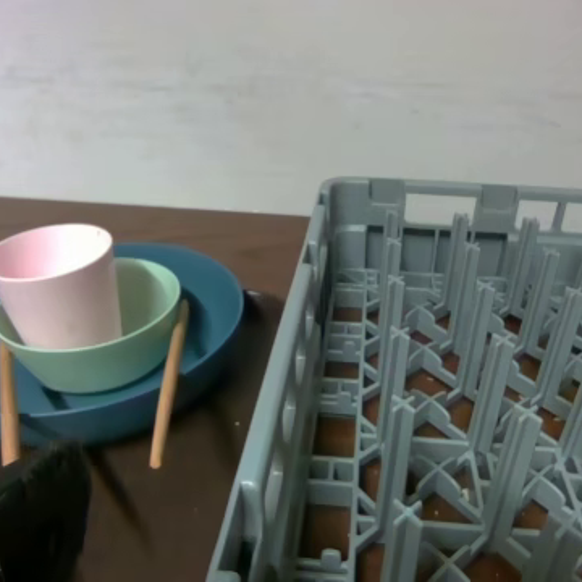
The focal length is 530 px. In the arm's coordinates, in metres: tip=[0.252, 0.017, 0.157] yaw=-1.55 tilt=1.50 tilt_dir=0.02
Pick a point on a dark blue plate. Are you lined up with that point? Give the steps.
Dark blue plate: pixel (102, 417)
Where the gripper would land if lowered straight down: below the image
Gap right in the image ≈ -0.126 m
Gap up in the image ≈ 0.147 m
Image right, in the arm's axes = (cos(yaw), sin(yaw)) = (cos(-1.55), sin(-1.55)) = (0.021, -1.000)
Image up, in the arm's axes = (-sin(yaw), cos(yaw)) = (1.000, 0.021)
Move = gap right × image right + gap up × image up = -0.126 × (0.021, -1.000) + 0.147 × (1.000, 0.021) = (0.144, 0.129) m
Target = tip + move = (0.252, 0.017) + (0.144, 0.129) = (0.396, 0.146) m
Distance to move = √(0.144² + 0.129²) = 0.193 m
Lined up (within 0.02 m)? 0.193 ≥ 0.02, so no
